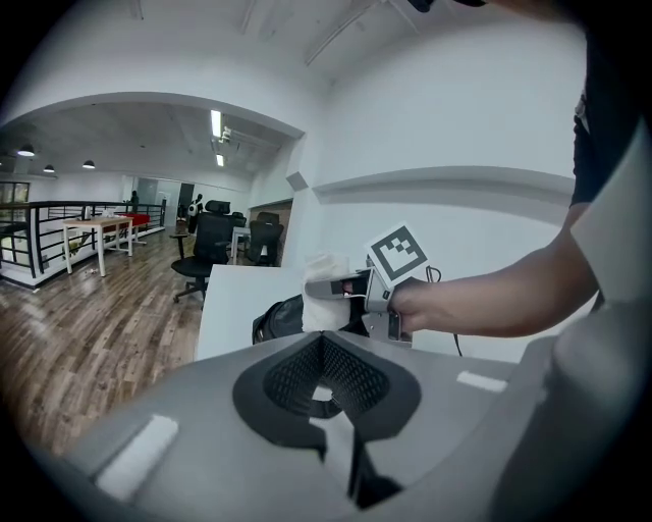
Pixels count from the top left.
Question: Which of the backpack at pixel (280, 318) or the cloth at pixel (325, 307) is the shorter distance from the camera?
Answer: The nearer one is the cloth.

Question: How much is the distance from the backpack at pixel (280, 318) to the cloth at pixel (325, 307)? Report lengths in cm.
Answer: Best guess: 18.5 cm.

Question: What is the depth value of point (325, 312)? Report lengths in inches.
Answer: It's 9.8 in away.

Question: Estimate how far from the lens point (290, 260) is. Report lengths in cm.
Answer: 184.4 cm or so.

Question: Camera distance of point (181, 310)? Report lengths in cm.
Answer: Point (181, 310) sits about 124.5 cm away.

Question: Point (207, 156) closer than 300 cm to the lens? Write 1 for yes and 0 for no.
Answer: 0

